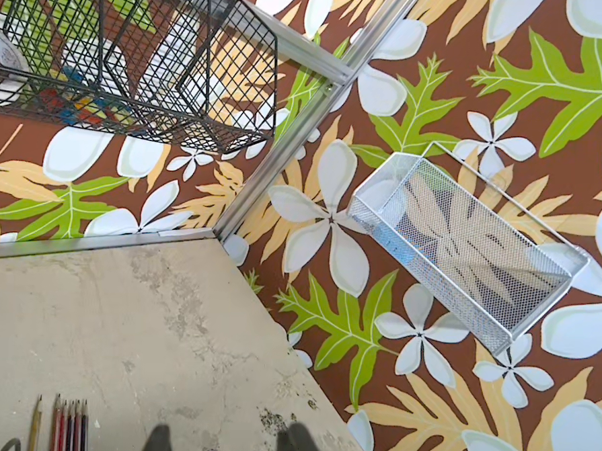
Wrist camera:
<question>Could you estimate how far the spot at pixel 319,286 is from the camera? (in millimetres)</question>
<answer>about 884 mm</answer>
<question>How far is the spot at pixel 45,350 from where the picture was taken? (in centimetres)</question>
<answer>about 48.5 cm</answer>
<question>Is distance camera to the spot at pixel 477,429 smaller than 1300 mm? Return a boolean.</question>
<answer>true</answer>
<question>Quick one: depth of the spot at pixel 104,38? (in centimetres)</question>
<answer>about 44.0 cm</answer>
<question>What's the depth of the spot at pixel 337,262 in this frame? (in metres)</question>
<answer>about 0.865 m</answer>
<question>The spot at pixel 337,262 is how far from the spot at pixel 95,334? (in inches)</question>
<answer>about 17.9 in</answer>
